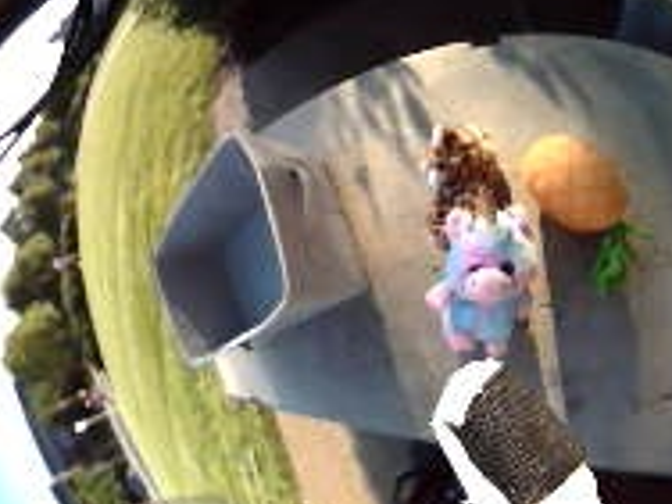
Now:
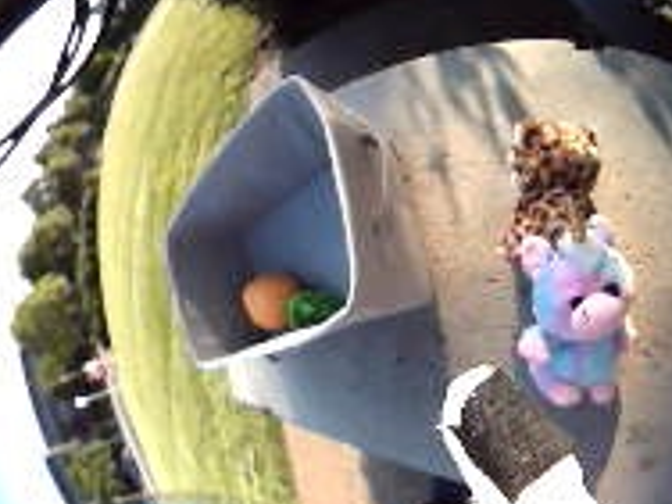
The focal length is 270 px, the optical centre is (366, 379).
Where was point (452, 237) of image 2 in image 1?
[376, 235]
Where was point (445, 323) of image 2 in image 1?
[380, 305]
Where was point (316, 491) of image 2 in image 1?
[316, 481]
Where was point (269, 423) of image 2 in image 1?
[265, 421]
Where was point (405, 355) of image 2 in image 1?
[354, 335]
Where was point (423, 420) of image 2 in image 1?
[380, 389]
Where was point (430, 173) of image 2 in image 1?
[355, 184]
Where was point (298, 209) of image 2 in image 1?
[259, 224]
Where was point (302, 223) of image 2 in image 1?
[263, 236]
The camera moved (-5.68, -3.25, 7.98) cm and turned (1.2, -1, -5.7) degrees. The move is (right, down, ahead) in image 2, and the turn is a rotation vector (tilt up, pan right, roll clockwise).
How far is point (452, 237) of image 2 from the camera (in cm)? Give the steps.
Match in image 1: (376, 235)
Lens distortion: too large to triangulate
Depth ≈ 27.3 cm
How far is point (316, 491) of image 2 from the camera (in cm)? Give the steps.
Match in image 1: (316, 481)
Lens distortion: small
Corrected for the turn = (316, 481) rotated by (-1.2, 1, 5.7) degrees = (310, 482)
Disparity in y = 482 − 491 = -9 px, too small to triangulate
Depth ≈ 165.5 cm
